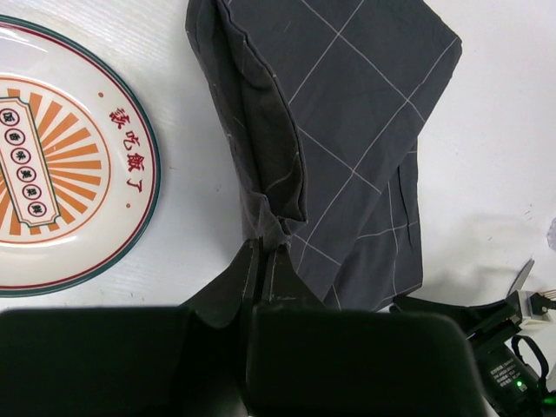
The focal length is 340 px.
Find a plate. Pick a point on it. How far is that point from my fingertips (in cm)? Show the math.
Where the fingertips would meet: pixel (264, 249), depth ≈ 14.9 cm
Plate: pixel (80, 161), depth ≈ 27.2 cm
Ahead = object depth − fingertip depth = 27.2 − 14.9 = 12.3 cm
Right of the fingertips ≈ -15.3 cm
Down from the fingertips ≈ -5.7 cm
Total distance = √(ahead² + right² + down²) = √(12.3² + (-15.3)² + (-5.7)²) = 20.4 cm
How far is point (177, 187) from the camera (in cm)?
30.8
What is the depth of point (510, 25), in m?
0.406
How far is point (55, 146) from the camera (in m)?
0.263
